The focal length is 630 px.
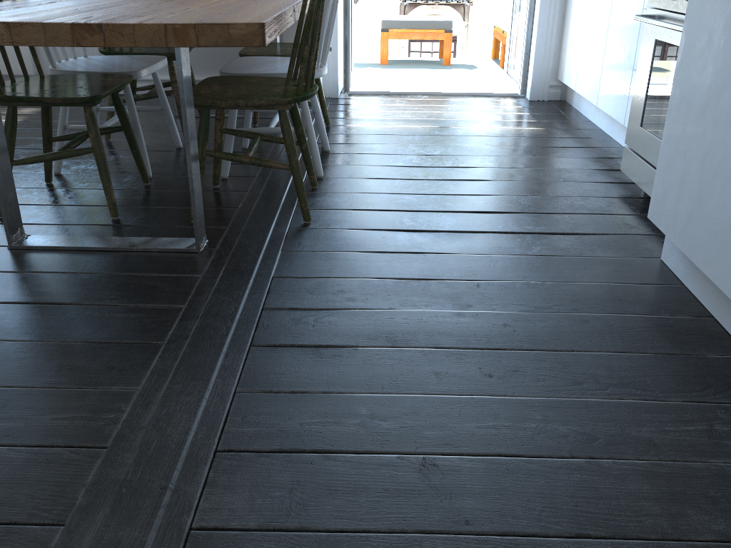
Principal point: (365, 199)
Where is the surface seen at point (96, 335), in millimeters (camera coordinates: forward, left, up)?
(1558, 668, -337)

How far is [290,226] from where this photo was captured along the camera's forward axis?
7.17 feet

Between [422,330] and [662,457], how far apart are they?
1.95ft

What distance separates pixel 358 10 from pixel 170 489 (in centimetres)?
1154

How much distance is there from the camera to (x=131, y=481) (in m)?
1.12

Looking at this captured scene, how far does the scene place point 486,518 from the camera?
1.06 m

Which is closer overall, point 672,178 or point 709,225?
point 709,225

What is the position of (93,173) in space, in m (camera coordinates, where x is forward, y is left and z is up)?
(2.68, 1.16, 0.11)

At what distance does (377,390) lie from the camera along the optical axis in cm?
137

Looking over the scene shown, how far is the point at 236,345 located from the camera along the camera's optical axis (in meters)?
1.52

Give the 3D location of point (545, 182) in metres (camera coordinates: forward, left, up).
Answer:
(2.63, -0.75, 0.07)

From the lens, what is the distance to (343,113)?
3742mm

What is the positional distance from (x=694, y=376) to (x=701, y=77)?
0.75m

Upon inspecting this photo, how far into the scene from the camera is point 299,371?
4.69ft

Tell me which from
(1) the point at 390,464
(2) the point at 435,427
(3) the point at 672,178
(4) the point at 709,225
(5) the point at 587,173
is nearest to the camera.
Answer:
(1) the point at 390,464

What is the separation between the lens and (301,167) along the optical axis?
278 centimetres

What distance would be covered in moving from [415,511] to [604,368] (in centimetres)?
61

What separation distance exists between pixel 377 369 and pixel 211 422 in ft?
1.25

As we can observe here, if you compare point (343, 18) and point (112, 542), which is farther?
point (343, 18)

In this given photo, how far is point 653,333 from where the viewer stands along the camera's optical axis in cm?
158

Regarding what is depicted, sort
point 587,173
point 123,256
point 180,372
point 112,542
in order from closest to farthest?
1. point 112,542
2. point 180,372
3. point 123,256
4. point 587,173

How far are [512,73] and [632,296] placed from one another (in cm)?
1030
